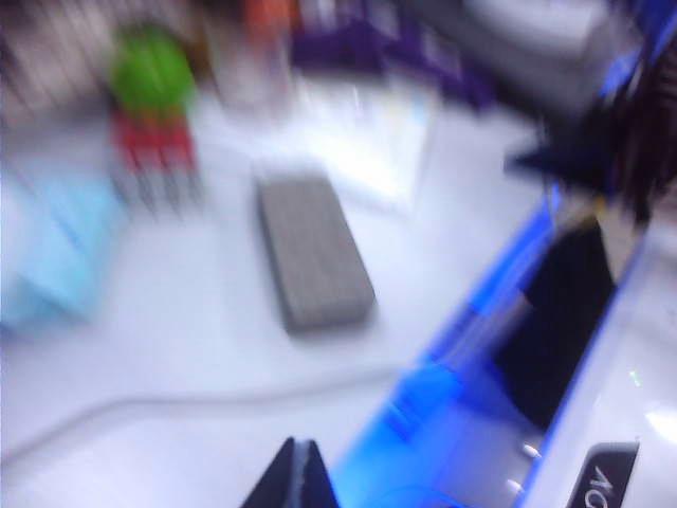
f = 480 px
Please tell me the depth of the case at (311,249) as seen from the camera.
0.35 m
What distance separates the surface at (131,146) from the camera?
0.36 m
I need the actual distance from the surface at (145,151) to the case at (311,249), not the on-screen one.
0.14 m
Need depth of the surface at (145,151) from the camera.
0.36 m
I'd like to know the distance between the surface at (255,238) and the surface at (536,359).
0.24 m
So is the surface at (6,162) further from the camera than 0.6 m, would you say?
no
